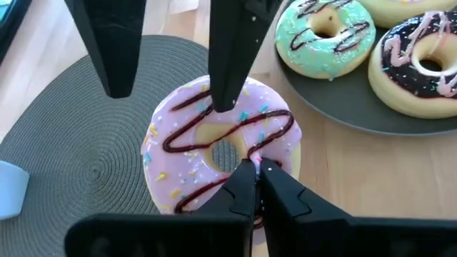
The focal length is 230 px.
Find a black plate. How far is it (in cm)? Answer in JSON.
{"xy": [343, 98], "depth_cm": 19.8}
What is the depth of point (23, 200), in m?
0.270
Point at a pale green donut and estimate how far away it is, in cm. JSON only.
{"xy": [316, 59], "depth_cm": 18.9}
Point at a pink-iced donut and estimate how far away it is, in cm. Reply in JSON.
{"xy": [258, 126], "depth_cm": 11.2}
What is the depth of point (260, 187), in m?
0.087
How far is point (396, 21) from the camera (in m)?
0.194
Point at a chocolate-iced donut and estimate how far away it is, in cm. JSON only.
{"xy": [413, 88], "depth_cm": 16.4}
